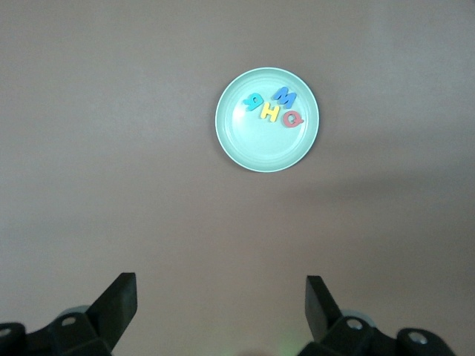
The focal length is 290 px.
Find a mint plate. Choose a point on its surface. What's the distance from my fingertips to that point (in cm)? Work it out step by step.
Where the fingertips would meet: at (221, 289), depth ≈ 16.4 cm
Mint plate: at (230, 141), depth ≈ 58.1 cm
Forward = object depth - fingertip depth = 58.1 - 16.4 = 41.7 cm
Right of the fingertips ≈ -0.9 cm
Down from the fingertips ≈ -14.3 cm
Total distance = √(forward² + right² + down²) = √(41.7² + (-0.9)² + (-14.3)²) = 44.1 cm
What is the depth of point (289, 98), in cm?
56.0
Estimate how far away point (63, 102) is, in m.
0.59
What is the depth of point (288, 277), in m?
0.64
